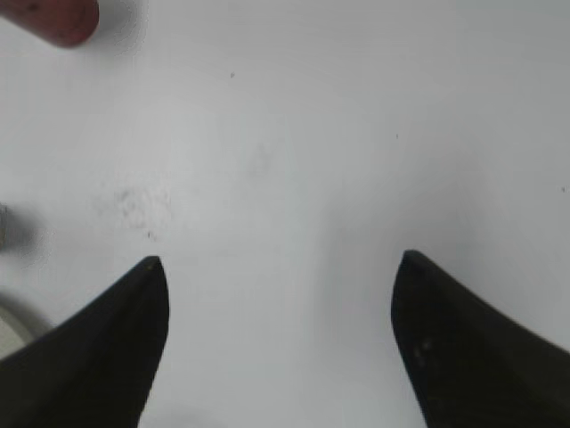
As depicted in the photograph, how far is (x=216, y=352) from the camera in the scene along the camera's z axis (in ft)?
1.274

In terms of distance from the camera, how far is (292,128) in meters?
0.377

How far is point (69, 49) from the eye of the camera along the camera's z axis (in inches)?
14.73

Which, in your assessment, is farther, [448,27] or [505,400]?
[448,27]

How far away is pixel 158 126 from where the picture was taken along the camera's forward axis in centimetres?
37.8

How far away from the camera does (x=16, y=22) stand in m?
0.307

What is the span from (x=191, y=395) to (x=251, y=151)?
0.223m

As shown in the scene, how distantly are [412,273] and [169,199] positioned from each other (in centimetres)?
30.6

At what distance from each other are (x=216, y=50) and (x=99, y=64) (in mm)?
101

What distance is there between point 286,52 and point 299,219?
0.144 m

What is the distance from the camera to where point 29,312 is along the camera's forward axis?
0.388 metres

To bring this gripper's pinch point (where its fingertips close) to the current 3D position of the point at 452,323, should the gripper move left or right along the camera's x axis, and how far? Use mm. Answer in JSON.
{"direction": "right", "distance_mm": 34}

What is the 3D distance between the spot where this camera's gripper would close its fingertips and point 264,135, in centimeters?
26.9

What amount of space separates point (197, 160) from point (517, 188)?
279 mm

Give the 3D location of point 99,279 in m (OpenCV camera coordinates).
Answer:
(-0.165, 0.072, 0.386)

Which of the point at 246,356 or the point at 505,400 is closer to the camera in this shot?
the point at 505,400

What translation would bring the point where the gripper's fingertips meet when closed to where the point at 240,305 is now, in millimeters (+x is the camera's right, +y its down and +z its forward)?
(-40, 69, 265)

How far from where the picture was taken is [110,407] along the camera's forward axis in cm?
8.4

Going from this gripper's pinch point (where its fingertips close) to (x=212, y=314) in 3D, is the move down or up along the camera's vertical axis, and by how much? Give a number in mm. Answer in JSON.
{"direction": "down", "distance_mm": 77}

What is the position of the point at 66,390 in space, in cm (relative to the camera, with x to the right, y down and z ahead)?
(-3.3, 2.9, 6.7)

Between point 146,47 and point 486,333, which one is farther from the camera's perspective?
point 146,47

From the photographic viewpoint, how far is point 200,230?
1.254 feet

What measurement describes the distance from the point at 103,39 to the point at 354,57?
215 mm

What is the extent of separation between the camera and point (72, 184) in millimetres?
380

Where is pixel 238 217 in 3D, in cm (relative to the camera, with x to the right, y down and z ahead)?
(-4.3, 1.7, 38.1)
